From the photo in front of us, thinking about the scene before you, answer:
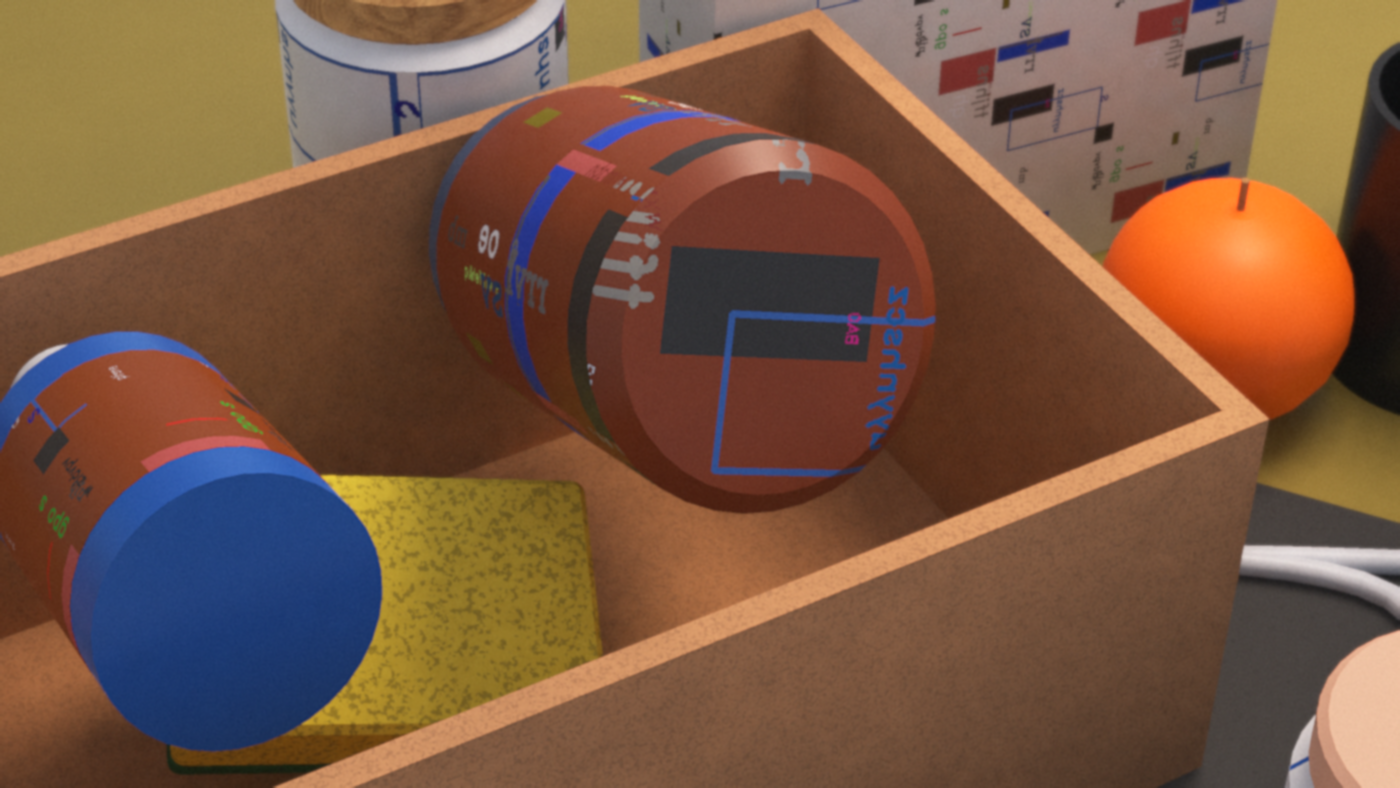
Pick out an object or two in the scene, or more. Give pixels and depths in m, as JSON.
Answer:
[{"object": "bottle", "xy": [182, 542], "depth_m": 0.545}]

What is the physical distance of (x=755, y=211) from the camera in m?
0.59

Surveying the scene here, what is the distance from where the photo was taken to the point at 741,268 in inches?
23.18

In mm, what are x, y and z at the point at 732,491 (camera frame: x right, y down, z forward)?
(7, 22, 600)

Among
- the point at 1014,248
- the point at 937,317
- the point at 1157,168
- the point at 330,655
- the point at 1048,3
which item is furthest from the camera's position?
the point at 1157,168

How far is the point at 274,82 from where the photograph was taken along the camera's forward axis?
933 mm

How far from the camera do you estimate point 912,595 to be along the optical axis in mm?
588

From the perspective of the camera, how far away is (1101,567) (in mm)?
619

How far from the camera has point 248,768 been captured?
0.65 metres

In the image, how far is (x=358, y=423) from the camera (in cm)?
74.4

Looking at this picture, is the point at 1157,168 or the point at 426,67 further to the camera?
the point at 1157,168

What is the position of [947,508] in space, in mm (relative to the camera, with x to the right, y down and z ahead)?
(70, 33, 761)

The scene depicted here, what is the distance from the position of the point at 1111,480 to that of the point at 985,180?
11.6cm

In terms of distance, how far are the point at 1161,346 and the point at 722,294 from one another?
11.7cm

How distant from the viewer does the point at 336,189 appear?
0.69 metres

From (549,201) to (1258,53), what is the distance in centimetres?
30.5

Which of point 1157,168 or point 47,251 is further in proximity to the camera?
point 1157,168

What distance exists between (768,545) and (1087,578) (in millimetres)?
152
